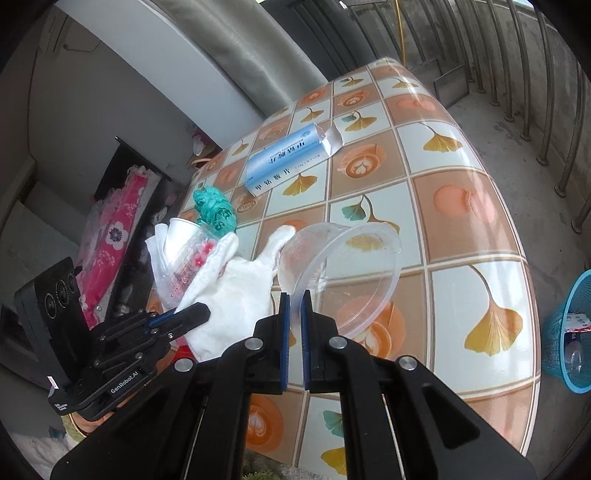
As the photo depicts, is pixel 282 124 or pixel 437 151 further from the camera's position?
pixel 282 124

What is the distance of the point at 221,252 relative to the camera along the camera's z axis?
0.198 metres

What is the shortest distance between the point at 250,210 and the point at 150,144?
2.093m

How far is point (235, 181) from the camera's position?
1.382 feet

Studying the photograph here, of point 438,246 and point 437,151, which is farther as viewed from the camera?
point 437,151

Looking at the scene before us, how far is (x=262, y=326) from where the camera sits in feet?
0.302

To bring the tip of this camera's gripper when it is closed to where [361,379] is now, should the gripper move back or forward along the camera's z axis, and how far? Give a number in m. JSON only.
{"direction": "back", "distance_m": 0.071}

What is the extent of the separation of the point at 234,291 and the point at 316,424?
134mm

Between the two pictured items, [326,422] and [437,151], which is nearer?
[326,422]

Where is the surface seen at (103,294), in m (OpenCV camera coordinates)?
(-1.563, 0.411, 1.352)

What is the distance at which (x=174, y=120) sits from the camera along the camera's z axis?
1.502 meters

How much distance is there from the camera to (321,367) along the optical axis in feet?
0.228

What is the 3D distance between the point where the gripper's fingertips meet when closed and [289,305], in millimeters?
24

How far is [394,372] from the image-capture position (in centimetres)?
6.4

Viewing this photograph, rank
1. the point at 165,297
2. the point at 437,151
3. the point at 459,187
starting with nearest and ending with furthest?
1. the point at 459,187
2. the point at 437,151
3. the point at 165,297

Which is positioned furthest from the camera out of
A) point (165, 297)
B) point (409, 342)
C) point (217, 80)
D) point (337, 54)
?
point (217, 80)

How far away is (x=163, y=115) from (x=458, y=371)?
2.150m

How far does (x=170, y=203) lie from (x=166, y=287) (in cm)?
224.1

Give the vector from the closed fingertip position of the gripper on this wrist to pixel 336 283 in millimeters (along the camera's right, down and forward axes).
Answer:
(33, -5, 50)

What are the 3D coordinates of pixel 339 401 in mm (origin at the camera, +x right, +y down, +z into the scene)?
(36, 122, 144)

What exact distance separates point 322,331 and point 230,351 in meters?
0.038

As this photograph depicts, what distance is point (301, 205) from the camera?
0.918 feet

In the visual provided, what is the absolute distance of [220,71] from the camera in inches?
26.94

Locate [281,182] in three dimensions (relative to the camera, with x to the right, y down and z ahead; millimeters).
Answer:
(-18, -91, 327)

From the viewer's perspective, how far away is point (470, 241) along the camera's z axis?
0.140 meters

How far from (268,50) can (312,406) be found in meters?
0.964

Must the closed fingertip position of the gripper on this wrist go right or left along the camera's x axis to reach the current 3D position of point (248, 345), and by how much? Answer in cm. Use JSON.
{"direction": "left", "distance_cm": 1.8}
